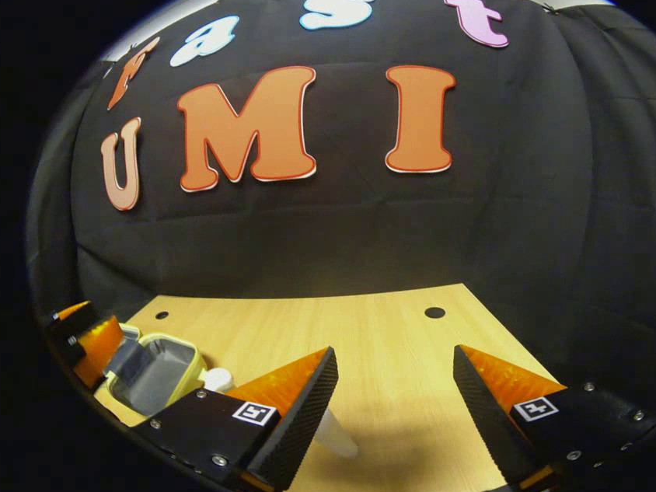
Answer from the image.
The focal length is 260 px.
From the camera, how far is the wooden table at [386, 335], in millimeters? Approx. 513 mm
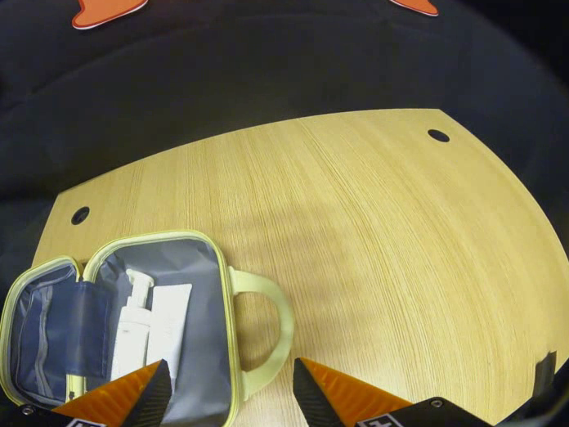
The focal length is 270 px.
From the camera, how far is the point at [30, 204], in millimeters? Approx. 399 mm
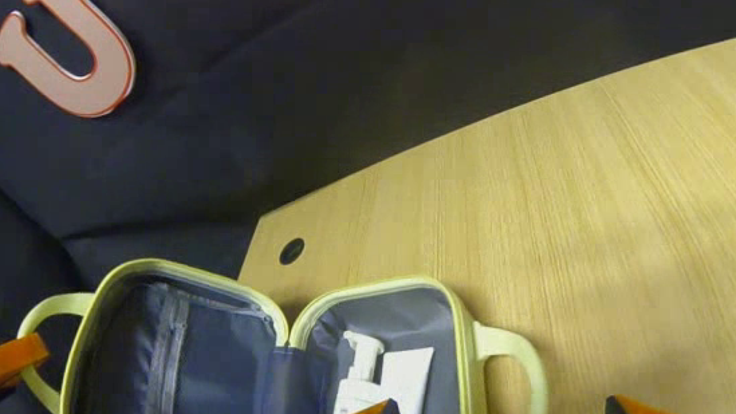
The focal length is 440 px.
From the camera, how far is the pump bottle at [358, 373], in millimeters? Approx. 417 mm
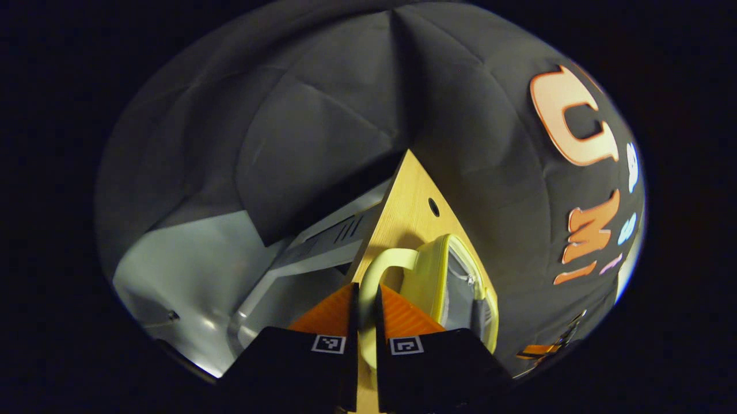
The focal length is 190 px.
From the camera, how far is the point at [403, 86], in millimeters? Approx. 373 mm
